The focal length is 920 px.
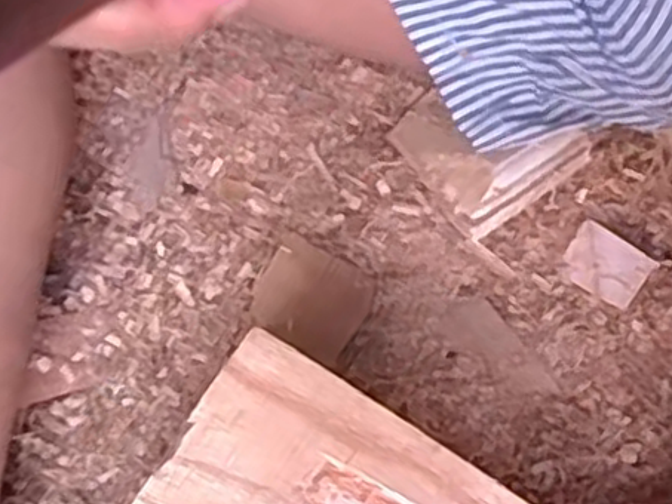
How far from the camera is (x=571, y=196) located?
450 millimetres

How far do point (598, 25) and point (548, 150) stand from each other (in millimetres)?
75

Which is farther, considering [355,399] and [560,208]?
[560,208]

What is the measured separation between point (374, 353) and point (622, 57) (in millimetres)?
177

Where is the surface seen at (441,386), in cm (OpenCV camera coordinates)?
(5.1, 6.4, 43.7)

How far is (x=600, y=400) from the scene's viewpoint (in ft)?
1.423

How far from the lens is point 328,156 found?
46.2 cm

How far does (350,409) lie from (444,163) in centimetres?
12.7

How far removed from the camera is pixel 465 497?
381mm

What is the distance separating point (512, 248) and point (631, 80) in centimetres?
10.7

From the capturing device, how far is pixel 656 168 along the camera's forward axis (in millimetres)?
441

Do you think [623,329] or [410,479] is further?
[623,329]

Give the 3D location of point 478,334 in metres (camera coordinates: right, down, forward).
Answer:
(0.070, 0.041, 0.449)

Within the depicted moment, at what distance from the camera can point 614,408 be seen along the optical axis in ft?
1.417

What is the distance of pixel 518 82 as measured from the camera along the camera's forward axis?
41.3 centimetres

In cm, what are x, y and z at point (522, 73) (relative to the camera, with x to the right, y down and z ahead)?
(8.3, -7.8, 40.9)

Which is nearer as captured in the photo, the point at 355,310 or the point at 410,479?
the point at 410,479

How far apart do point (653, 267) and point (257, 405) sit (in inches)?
7.98

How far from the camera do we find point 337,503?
400mm

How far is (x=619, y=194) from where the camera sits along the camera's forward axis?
44.4cm

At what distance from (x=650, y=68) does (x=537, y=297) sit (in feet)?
0.432
